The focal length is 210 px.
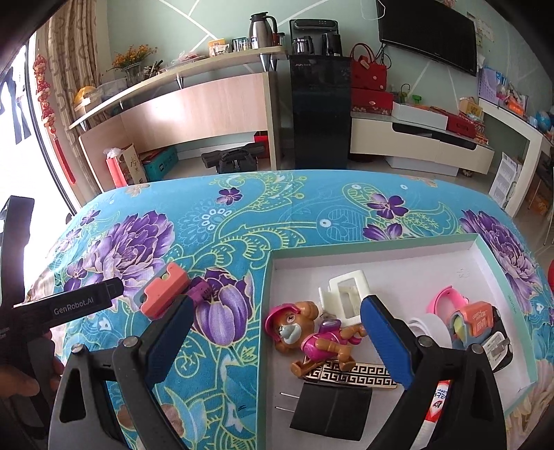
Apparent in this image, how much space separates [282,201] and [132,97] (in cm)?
184.2

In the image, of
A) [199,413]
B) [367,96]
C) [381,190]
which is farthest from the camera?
[367,96]

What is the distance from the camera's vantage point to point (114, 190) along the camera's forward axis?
429 mm

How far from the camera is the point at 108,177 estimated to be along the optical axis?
3.605ft

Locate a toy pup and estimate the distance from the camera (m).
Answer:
(312, 334), 0.145 m

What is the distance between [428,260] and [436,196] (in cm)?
16.0

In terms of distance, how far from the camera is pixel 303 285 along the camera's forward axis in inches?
8.42

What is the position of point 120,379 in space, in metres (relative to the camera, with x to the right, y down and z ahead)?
(-0.051, 0.047, 0.044)

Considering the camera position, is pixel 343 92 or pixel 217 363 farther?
pixel 343 92

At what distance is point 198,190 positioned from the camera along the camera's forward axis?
0.36 meters

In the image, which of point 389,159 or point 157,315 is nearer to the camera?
point 157,315

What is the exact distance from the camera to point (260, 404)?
0.12 m

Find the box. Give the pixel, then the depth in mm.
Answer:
(381,248), 212 mm

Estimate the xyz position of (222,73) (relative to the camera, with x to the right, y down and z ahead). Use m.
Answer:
(-0.381, -1.163, 1.132)

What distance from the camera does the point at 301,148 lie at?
1.16 meters

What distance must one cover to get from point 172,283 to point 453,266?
33.9 cm

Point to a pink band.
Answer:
(445,293)

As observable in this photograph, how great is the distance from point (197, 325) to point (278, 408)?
113 millimetres

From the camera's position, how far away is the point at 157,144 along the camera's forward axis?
1.33m

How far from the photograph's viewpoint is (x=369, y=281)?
0.678ft

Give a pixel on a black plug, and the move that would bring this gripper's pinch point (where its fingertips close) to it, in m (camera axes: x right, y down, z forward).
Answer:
(331, 410), offset (0.036, 0.079, -0.025)

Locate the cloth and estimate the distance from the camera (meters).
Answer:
[242,222], 0.287 meters
